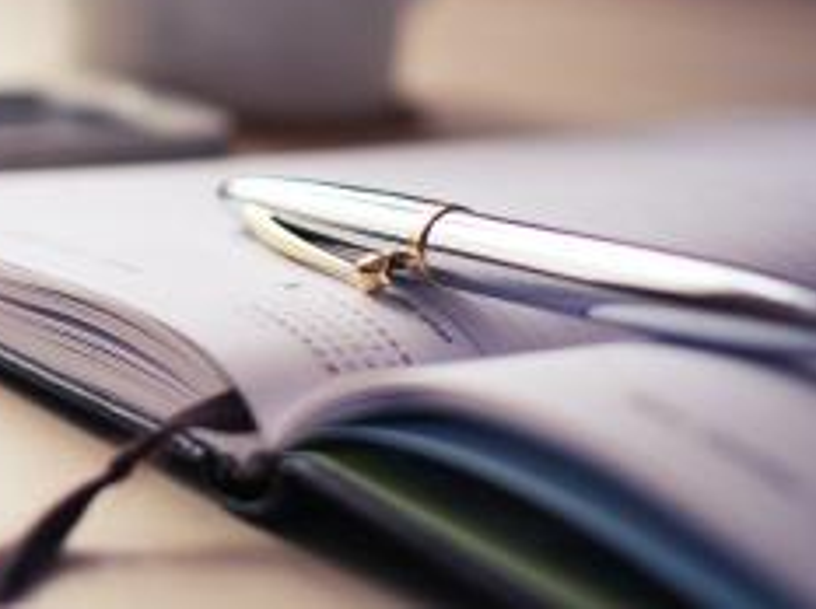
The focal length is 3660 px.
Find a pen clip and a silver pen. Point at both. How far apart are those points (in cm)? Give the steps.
Pen clip: pixel (320, 253), depth ≈ 62.3 cm
Silver pen: pixel (544, 267), depth ≈ 58.7 cm
Offset in the image plane ≈ 3.4 cm
Depth offset = 62.3 - 58.7 = 3.6 cm
Distance = √(offset in the image plane² + depth offset²) = √(3.4² + 3.6²) = 5.0 cm
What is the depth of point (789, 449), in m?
0.527
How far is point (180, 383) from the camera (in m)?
0.584
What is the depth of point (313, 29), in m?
0.854
